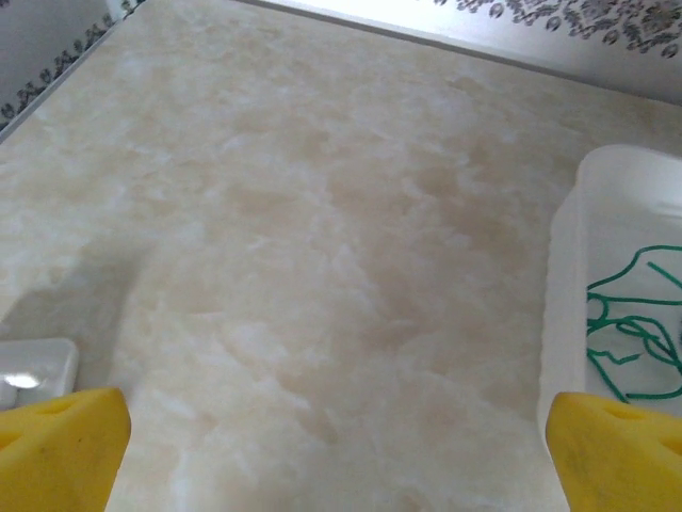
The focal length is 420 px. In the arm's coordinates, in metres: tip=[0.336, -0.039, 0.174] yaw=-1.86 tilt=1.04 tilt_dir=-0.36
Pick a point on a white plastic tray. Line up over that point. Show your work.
White plastic tray: pixel (621, 208)
Spot straight below the gripper: (297, 483)
Offset right in the image ≈ 0.251 m
Offset up in the image ≈ 0.202 m
Image right, in the arm's axes = (cos(yaw), sin(yaw)) = (cos(-1.86), sin(-1.86)) = (-0.285, -0.958)
Image up, in the arm's axes = (-sin(yaw), cos(yaw)) = (0.958, -0.285)
Move = offset right × image right + offset up × image up = 0.251 × (-0.285, -0.958) + 0.202 × (0.958, -0.285) = (0.122, -0.298) m
Target = tip + move = (0.336, -0.039) + (0.122, -0.298) = (0.458, -0.337) m
Distance to move = √(0.122² + (-0.298)²) = 0.322 m
Lined up already (within 0.02 m)? 0.322 ≥ 0.02, so no
